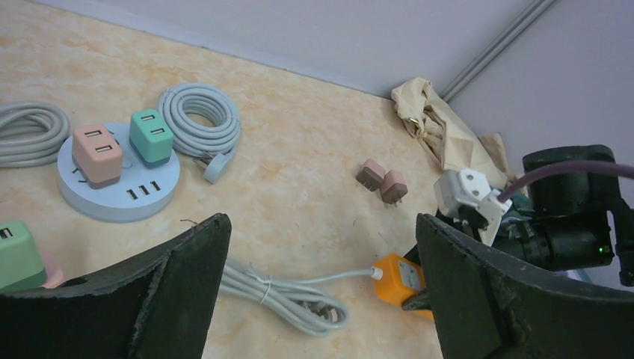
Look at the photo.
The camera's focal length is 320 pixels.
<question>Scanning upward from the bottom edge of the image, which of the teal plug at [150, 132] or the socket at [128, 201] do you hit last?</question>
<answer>the teal plug</answer>
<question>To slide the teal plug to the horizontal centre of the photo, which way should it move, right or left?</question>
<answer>right</answer>
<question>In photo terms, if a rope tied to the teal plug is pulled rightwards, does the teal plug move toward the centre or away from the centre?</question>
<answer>toward the centre</answer>
